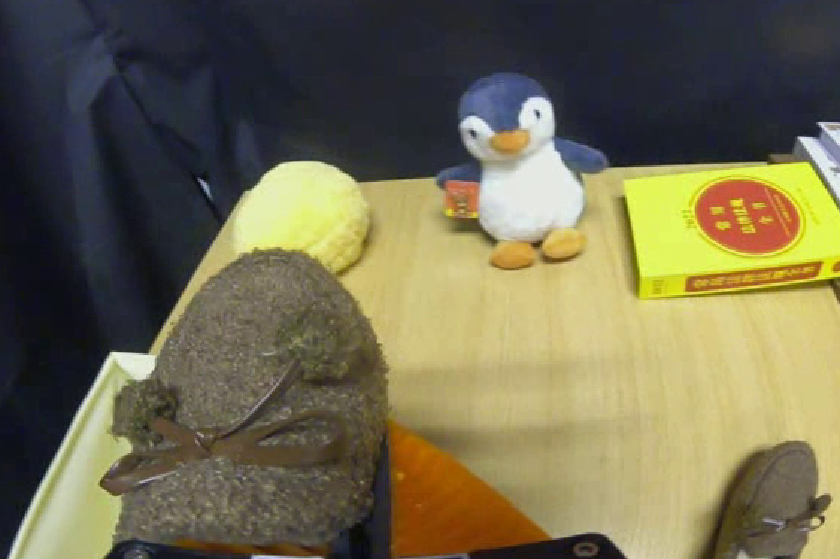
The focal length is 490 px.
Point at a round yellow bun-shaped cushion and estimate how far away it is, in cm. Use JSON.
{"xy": [306, 209], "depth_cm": 52.9}
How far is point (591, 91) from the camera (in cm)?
63.4
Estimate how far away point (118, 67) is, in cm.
78.5
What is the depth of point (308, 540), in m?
0.087
